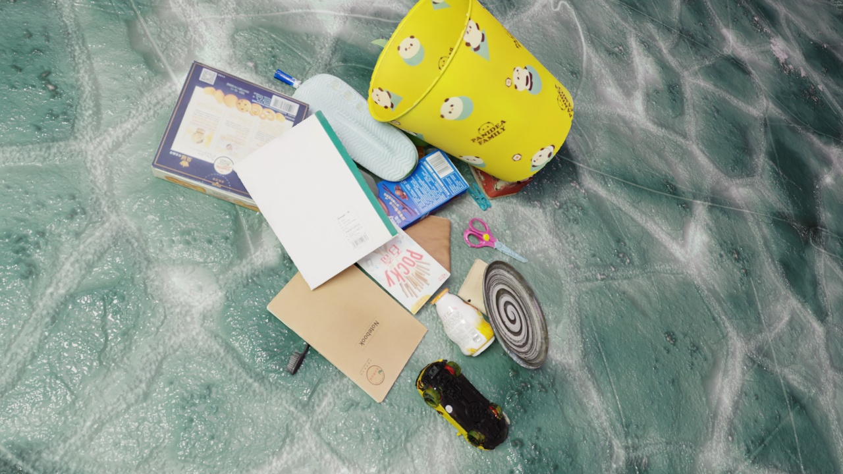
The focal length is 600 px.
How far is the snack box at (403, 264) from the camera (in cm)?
93.0
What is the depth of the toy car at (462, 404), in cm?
88.1
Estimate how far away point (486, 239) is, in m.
1.054
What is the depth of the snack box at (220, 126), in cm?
89.5
